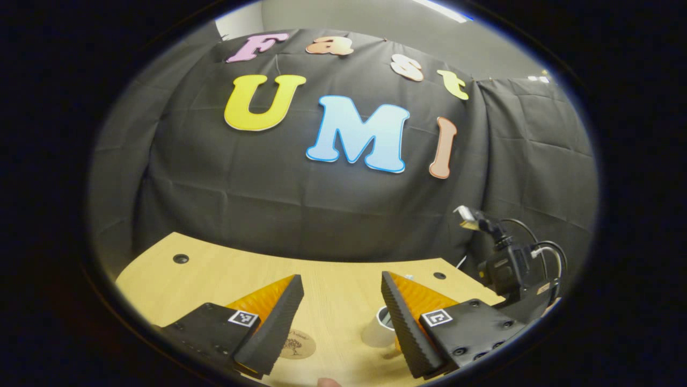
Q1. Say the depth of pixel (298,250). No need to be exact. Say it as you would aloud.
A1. sixty-nine centimetres

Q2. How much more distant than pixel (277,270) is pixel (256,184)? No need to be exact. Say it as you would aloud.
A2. fourteen centimetres

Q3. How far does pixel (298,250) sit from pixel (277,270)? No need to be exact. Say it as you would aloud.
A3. twenty centimetres

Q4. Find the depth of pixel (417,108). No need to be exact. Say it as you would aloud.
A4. seventy-two centimetres

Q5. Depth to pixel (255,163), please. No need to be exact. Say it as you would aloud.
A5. sixty-two centimetres

